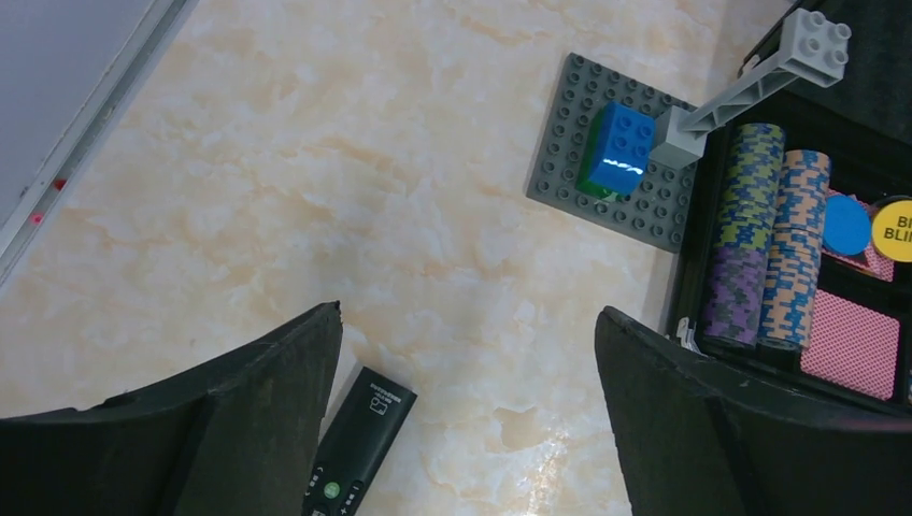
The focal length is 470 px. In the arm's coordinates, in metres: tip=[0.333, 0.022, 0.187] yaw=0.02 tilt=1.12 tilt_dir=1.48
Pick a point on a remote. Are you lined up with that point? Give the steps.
Remote: pixel (356, 443)
Going straight down, the gripper lands at: (409, 344)
Offset right in the image ≈ -0.032 m
Offset up in the image ≈ -0.060 m
Image right, in the arm's axes = (cos(yaw), sin(yaw)) = (cos(0.02), sin(0.02)) = (1.000, 0.020)
Image up, in the arm's axes = (-sin(yaw), cos(yaw)) = (-0.020, 1.000)
Move = offset right × image right + offset up × image up = -0.032 × (1.000, 0.020) + (-0.060) × (-0.020, 1.000) = (-0.031, -0.061) m
New position = tip + move = (0.333, 0.022) + (-0.031, -0.061) = (0.302, -0.039) m
Length of the move = √((-0.031)² + (-0.061)²) = 0.068 m
Lined up (within 0.02 m)? 0.068 ≥ 0.02, so no
